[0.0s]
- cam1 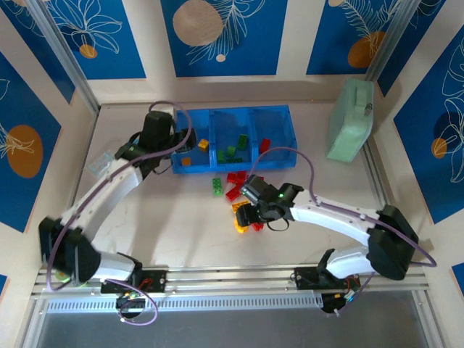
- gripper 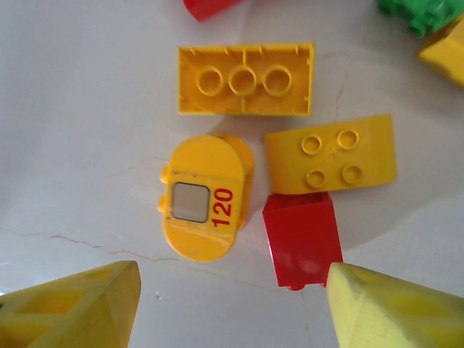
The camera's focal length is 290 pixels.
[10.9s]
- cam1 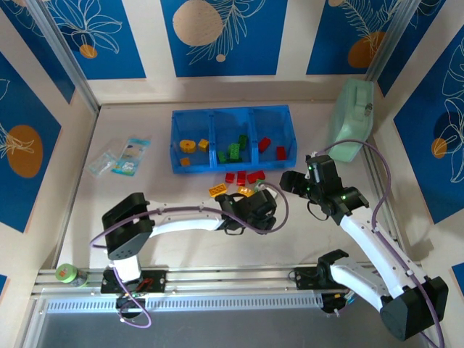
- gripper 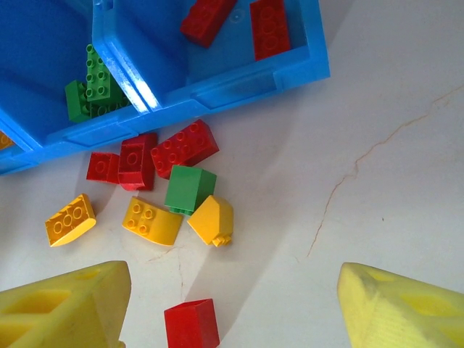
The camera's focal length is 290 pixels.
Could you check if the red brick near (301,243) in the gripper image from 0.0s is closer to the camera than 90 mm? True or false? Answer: false
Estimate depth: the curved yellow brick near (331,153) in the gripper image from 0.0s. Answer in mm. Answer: 131
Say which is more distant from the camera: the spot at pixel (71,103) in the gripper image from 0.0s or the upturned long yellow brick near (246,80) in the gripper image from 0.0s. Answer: spot at pixel (71,103) in the gripper image from 0.0s
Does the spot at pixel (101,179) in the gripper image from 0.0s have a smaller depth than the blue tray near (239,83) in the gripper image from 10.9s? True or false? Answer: true
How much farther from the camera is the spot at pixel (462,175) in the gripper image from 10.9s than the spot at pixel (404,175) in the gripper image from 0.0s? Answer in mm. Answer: 61
